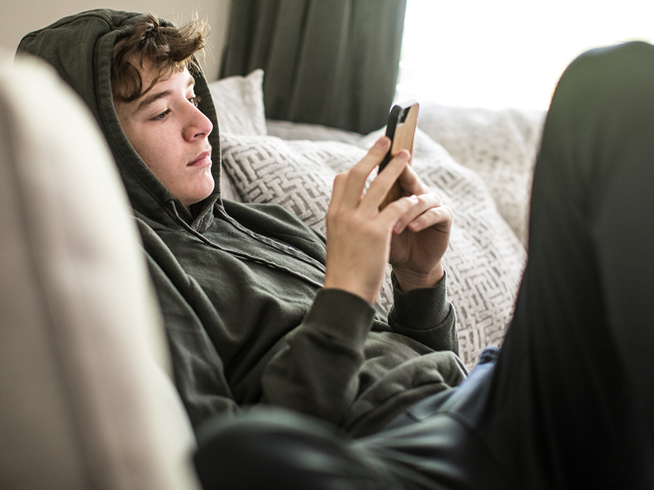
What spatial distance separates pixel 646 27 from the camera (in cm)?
271

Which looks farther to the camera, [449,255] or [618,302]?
[449,255]

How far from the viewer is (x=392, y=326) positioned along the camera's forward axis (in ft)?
3.31

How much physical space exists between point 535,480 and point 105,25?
37.7 inches

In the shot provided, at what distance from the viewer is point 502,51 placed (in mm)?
2849

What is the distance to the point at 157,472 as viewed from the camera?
1.47 feet

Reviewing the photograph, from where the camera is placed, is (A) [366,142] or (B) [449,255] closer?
(B) [449,255]

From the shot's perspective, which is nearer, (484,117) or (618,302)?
(618,302)

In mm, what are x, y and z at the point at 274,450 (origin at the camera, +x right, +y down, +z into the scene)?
(-39, 154, 445)

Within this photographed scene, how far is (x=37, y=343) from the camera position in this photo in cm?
42

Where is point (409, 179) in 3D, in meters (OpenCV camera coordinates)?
(0.12, -0.10, 0.86)

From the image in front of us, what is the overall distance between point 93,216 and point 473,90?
8.98 feet

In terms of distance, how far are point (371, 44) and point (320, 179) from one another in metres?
1.32

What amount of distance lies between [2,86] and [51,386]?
0.21m

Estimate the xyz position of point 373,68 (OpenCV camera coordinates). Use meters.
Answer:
(0.20, -0.75, 2.52)

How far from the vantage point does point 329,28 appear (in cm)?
242

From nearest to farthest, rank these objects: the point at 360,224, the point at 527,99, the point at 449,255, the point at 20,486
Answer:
the point at 20,486
the point at 360,224
the point at 449,255
the point at 527,99

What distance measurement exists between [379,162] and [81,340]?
47cm

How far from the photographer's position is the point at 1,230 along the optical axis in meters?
0.41

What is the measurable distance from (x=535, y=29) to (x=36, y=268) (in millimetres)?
2873

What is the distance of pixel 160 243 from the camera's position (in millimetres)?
858

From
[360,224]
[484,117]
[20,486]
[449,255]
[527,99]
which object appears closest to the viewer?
[20,486]

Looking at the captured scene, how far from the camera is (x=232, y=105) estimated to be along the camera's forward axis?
5.40ft
